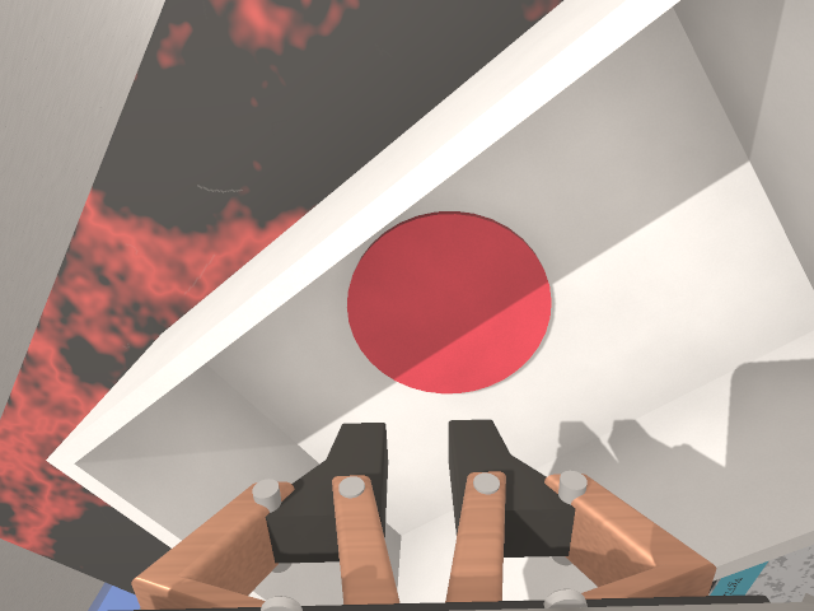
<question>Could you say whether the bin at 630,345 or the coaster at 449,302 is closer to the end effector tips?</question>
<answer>the coaster</answer>
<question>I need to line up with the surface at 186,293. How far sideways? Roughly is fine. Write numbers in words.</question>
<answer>ten centimetres to the left</answer>
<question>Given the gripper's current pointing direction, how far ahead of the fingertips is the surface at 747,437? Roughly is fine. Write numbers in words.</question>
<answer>seven centimetres</answer>
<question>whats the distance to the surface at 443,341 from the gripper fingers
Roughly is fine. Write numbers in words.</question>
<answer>twelve centimetres</answer>
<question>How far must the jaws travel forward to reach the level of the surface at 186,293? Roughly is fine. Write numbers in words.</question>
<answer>twelve centimetres</answer>
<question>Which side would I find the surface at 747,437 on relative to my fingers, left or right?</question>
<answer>right</answer>
